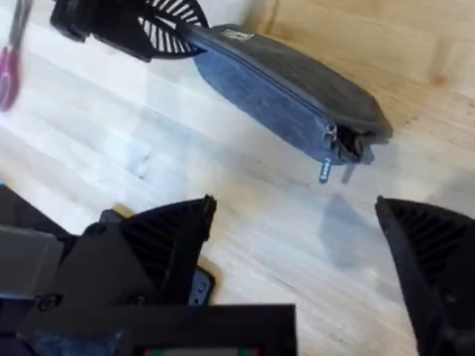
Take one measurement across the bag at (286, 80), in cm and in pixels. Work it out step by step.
True size ≈ 8.3 cm
Edges: (254, 118), (308, 56)
Size in pixels = sqrt((308 - 254)^2 + (118 - 56)^2) = 82 px
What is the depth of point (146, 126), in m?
0.491
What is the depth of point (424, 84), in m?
0.349
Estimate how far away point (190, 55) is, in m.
0.368
